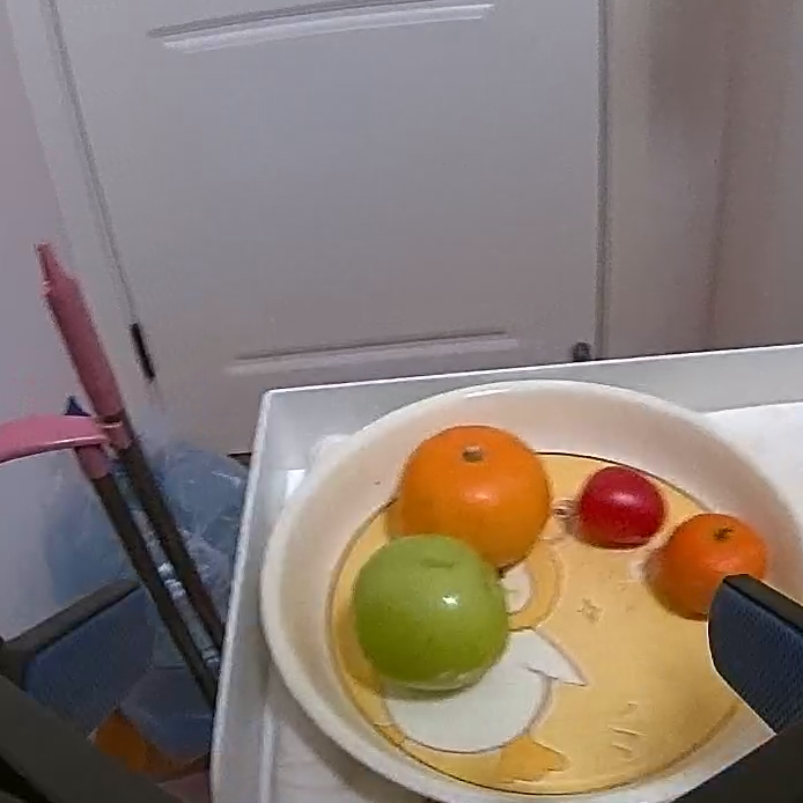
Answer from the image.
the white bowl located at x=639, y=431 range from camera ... 36.5 centimeters
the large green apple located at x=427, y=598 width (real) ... 4.9 centimeters
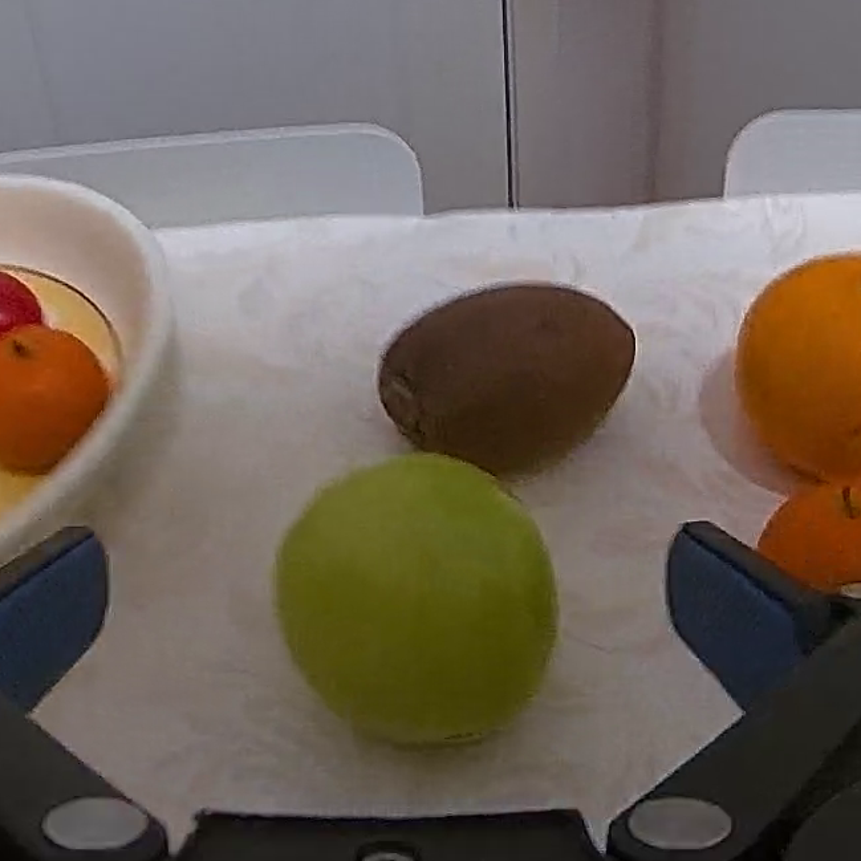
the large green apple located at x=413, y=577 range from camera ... 16.5 centimeters
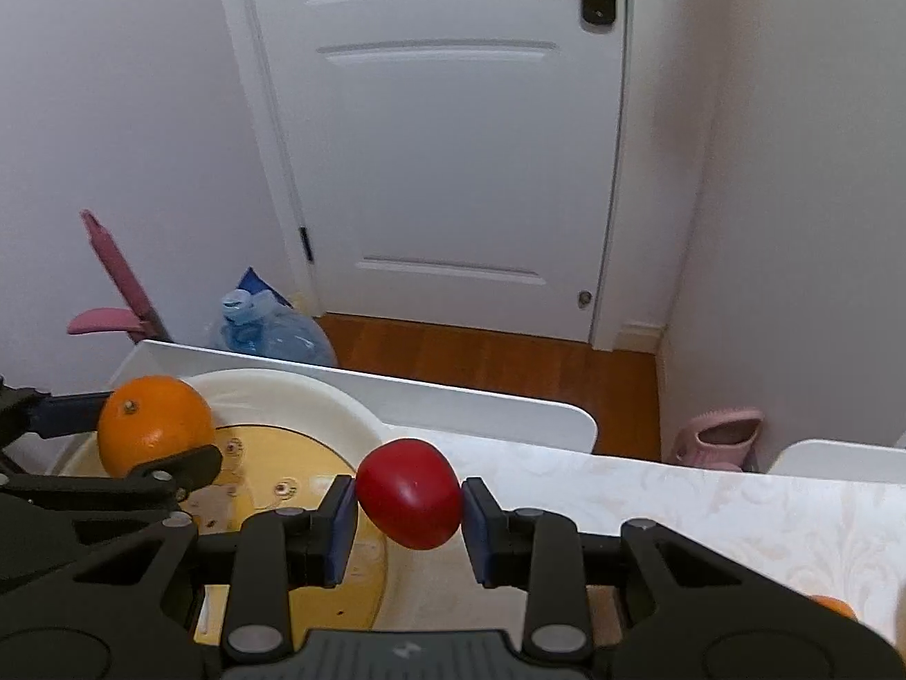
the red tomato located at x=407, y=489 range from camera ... 13.1 centimeters
